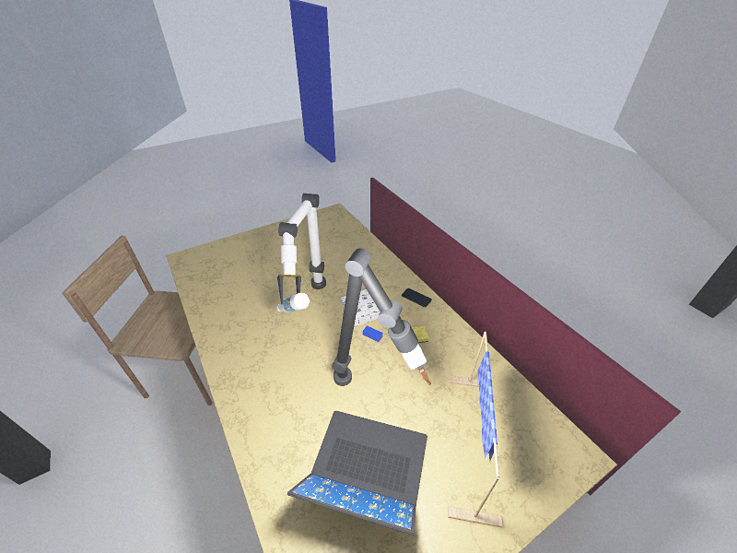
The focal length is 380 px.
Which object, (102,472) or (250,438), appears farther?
(102,472)

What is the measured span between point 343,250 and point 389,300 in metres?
1.099

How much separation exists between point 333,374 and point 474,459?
588 millimetres

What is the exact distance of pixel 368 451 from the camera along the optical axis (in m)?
1.283

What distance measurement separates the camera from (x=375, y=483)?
1.207 metres

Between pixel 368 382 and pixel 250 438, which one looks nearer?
pixel 250 438

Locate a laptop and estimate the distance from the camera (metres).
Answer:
(367, 472), 1.231 metres

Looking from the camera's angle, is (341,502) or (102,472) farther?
(102,472)

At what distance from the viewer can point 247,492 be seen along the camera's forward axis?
119.7cm

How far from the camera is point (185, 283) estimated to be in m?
1.930

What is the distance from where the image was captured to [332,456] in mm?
1269

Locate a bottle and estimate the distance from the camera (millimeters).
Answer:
[294, 303], 1386 millimeters

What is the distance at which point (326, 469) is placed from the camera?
4.060 ft

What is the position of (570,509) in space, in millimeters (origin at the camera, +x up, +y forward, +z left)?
(-1076, 1740, -935)

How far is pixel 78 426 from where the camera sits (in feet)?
6.664

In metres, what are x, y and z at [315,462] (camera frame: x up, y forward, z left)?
(-0.620, 1.256, 0.177)

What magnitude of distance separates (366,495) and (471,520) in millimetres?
323

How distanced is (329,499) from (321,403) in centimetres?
41.5

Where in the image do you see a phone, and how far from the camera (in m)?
(416, 297), 1.848 m

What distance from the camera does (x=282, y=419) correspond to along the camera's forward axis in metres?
1.380
